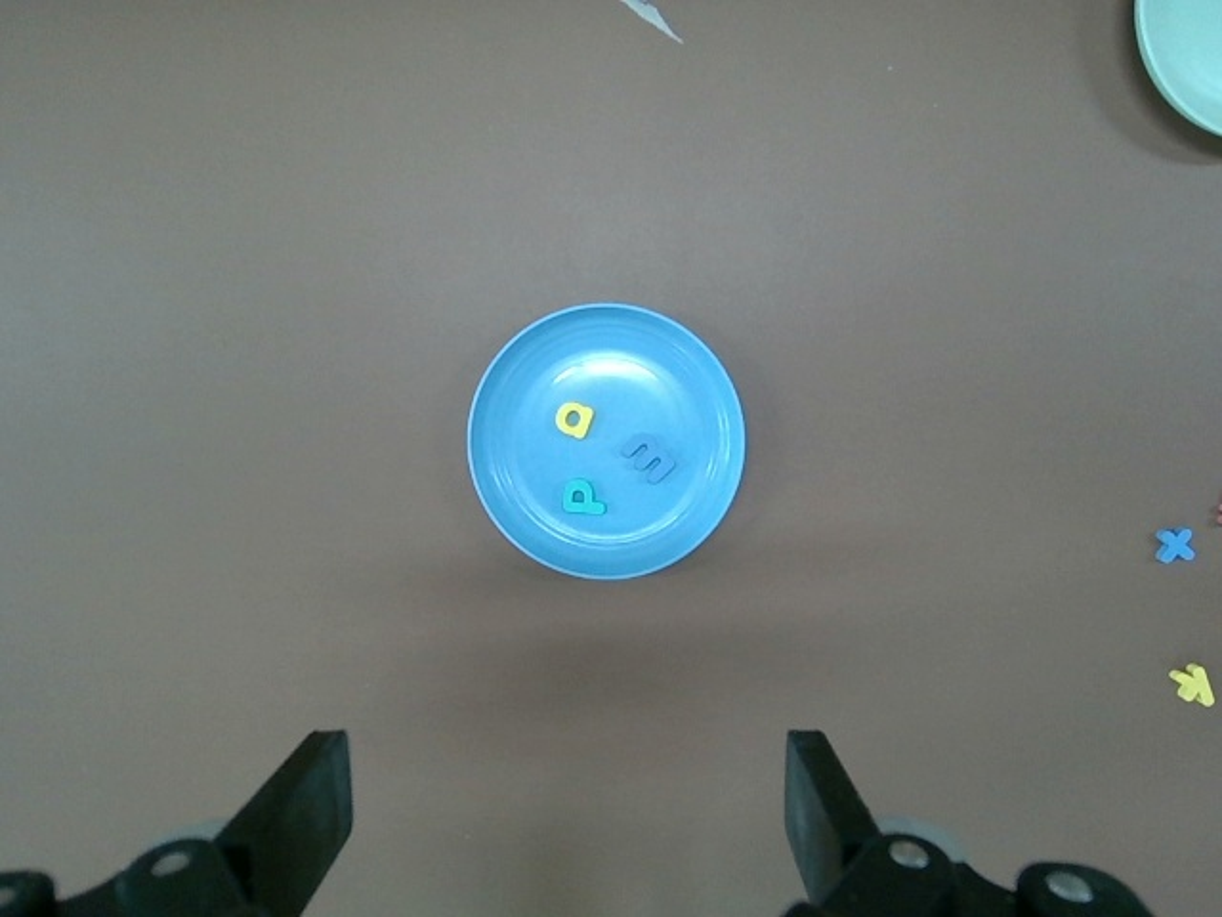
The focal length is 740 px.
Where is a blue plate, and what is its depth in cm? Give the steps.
Pixel: (604, 428)
Endpoints: (468, 441), (743, 441)
Apparent span = 743 − 468 = 275 px
Physical span ≈ 19.8 cm
Distance from the camera = focal length × physical span ÷ apparent span = 740 × 19.8 ÷ 275 = 53.3 cm
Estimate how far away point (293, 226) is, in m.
0.542
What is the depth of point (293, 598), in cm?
57.5
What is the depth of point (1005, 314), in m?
0.538
